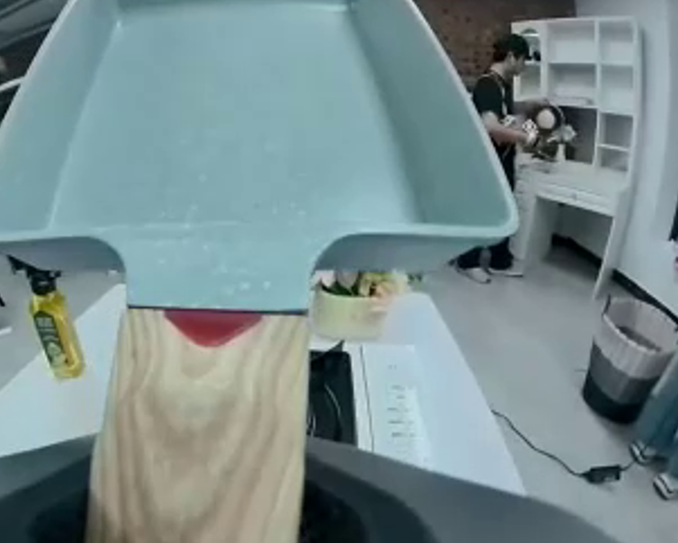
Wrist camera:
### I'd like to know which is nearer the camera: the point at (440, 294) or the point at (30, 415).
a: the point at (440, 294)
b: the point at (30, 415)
b

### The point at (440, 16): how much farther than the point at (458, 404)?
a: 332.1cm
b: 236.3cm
b

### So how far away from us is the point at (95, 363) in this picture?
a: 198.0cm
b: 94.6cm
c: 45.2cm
c

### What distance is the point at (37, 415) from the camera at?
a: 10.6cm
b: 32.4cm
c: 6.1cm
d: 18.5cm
b

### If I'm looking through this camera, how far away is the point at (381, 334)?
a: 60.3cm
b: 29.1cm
a

